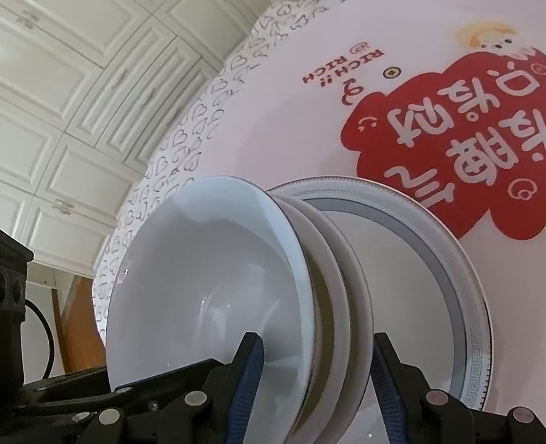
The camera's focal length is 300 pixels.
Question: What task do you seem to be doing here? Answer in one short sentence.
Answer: I seem to be moving white bowls onto or off a plate.

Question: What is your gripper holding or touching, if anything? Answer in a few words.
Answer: White stacked bowls

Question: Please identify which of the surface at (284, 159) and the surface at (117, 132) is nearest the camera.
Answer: The surface at (284, 159)

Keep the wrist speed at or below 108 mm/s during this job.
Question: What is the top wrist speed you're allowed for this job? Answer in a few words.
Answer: 108 mm/s

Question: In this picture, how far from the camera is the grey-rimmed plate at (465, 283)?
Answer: 4.4 in

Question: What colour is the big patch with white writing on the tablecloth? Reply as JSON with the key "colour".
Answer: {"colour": "red"}

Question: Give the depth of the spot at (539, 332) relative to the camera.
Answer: 4.1 in

